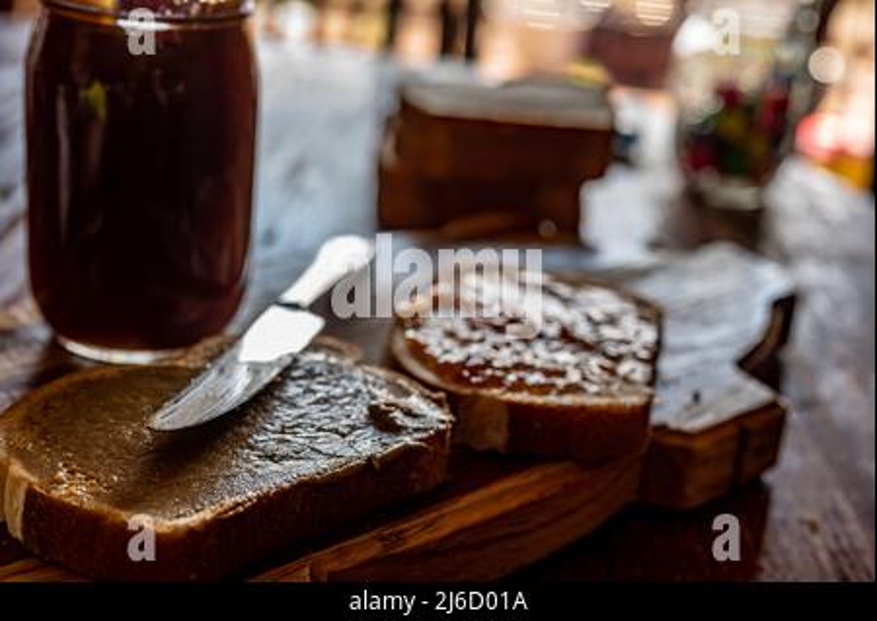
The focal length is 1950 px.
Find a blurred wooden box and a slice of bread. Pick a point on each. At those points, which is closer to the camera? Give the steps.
Blurred wooden box: at (494, 154), depth ≈ 111.9 cm
Slice of bread: at (538, 366), depth ≈ 76.6 cm
Compare the depths: 76.6 < 111.9
Closer: slice of bread
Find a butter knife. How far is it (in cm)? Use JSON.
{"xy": [266, 341], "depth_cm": 74.6}
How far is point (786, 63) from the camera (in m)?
1.308
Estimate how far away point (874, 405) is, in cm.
92.2
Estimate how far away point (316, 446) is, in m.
0.681
